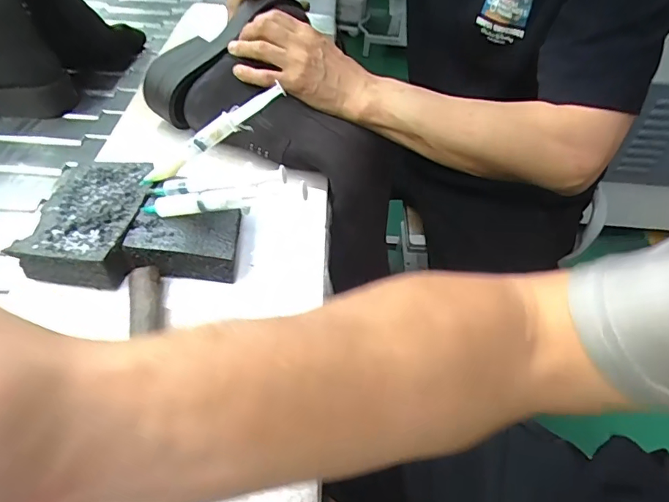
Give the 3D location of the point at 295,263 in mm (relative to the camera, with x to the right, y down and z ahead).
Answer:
(-45, 14, 534)

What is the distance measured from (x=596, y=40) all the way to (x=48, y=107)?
2.241ft

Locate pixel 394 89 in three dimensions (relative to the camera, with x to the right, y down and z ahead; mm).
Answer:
(67, -178, 510)

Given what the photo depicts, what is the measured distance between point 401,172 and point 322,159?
0.298 metres

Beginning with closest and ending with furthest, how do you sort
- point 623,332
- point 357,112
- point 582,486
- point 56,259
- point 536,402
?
1. point 623,332
2. point 536,402
3. point 56,259
4. point 582,486
5. point 357,112

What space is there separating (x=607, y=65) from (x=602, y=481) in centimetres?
38.6

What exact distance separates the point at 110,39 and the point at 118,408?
757 millimetres

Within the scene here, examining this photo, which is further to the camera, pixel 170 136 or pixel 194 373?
pixel 170 136

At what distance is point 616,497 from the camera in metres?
0.395

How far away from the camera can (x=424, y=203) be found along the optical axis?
849mm

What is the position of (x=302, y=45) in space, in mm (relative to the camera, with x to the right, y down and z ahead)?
(-35, -224, 504)

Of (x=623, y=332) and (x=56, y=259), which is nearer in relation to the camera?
(x=623, y=332)

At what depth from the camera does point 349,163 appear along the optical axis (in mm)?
525

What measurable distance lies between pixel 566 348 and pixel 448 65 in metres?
0.521

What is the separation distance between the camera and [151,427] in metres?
0.142

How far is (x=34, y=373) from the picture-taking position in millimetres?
120

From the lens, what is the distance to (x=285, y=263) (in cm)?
53.0

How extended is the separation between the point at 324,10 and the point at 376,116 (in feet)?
1.407

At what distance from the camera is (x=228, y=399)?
15.9cm

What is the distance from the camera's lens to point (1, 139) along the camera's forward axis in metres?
0.603

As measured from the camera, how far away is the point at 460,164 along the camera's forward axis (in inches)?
20.11

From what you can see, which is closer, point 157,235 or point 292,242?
point 157,235

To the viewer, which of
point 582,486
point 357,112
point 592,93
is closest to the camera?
point 582,486
